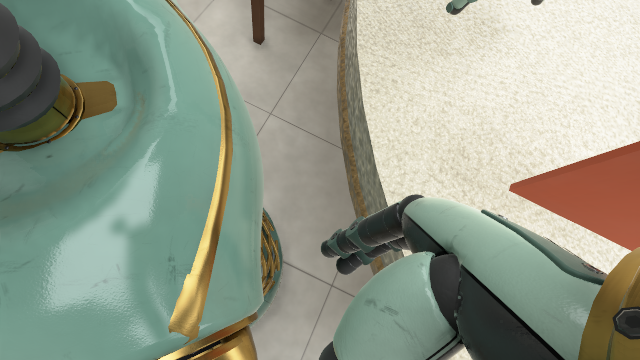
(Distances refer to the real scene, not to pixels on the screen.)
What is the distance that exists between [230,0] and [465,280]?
4.828ft

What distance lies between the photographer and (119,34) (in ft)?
0.485

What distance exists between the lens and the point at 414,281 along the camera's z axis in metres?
0.072

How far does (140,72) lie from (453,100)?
266mm

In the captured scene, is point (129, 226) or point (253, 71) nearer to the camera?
point (129, 226)

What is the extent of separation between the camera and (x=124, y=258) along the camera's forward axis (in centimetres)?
11.3

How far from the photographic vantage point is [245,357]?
0.519 ft

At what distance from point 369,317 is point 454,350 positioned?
20 millimetres

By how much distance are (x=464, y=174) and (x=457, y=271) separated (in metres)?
0.223

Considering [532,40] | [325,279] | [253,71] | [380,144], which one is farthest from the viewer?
[253,71]

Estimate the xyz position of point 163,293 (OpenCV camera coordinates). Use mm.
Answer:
(-63, 45, 121)

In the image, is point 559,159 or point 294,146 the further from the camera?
point 294,146

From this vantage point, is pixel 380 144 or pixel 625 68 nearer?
pixel 380 144

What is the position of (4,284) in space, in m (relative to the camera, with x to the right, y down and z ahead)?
(-0.102, 0.034, 0.098)

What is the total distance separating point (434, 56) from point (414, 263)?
11.56 inches

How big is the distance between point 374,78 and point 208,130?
0.193m

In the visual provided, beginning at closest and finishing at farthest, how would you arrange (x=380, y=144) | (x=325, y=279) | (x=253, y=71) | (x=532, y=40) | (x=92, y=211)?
(x=92, y=211) → (x=380, y=144) → (x=532, y=40) → (x=325, y=279) → (x=253, y=71)

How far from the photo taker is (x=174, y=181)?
12.7cm

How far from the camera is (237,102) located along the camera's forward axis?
0.594 feet

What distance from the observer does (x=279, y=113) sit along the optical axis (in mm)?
1114

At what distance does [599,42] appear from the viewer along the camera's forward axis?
1.188ft

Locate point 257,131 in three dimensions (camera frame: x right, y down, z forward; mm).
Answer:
(-223, -173, 1075)

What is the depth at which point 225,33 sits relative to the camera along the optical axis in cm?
119.4
